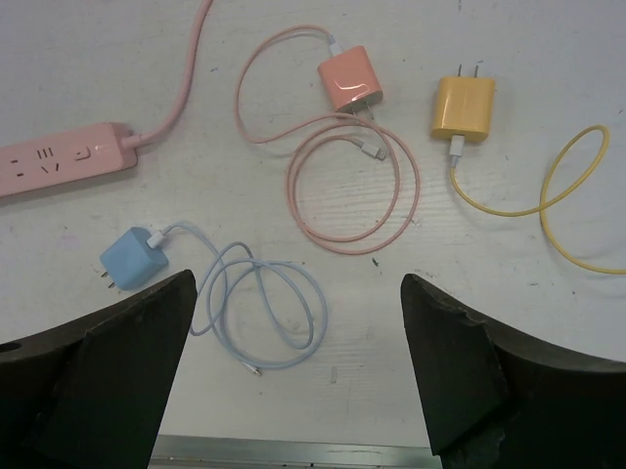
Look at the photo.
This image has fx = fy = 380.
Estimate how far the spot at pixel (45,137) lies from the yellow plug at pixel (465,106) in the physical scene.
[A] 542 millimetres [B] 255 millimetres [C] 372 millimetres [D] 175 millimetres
[C] 372 millimetres
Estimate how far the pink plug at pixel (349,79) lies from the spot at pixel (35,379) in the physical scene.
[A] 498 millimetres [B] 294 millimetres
[B] 294 millimetres
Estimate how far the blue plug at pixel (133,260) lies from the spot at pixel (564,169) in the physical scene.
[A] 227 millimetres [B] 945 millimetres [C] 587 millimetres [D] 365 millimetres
[D] 365 millimetres
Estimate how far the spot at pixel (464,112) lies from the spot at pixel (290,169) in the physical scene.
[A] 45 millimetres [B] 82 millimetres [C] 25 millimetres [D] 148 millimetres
[D] 148 millimetres
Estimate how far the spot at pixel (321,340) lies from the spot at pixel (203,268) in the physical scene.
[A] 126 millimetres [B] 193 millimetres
[A] 126 millimetres
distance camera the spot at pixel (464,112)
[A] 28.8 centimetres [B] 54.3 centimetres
[A] 28.8 centimetres
